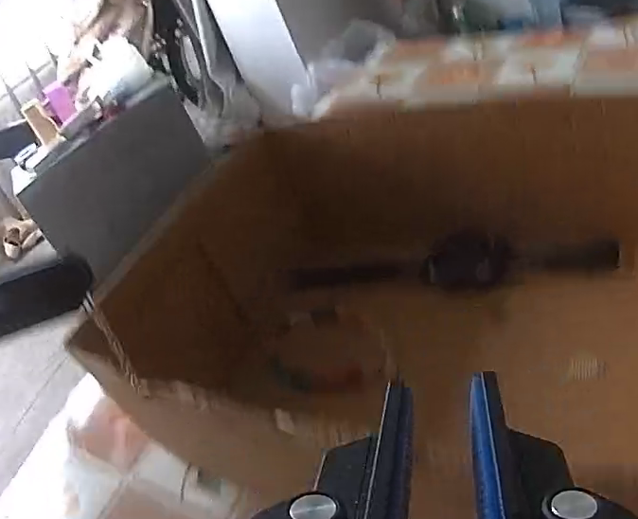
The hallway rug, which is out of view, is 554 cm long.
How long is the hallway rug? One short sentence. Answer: The hallway rug is 554 cm long.
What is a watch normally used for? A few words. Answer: Telling the time
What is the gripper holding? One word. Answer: Nothing
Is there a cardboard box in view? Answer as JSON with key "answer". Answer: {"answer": "yes"}
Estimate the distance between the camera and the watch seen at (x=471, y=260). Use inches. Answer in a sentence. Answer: The z-distance from the camera to the watch seen at (x=471, y=260) is 14.0 in.
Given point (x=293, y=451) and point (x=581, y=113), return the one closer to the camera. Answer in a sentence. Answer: Comparing how far point (x=293, y=451) and point (x=581, y=113) are from the camera, the nearer is point (x=293, y=451).
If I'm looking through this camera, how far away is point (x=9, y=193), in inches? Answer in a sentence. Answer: Looking through the camera, point (x=9, y=193) is about 96.2 in away.
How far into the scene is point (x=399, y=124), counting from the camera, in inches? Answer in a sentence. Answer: Point (x=399, y=124) sits 13.8 in from the camera.
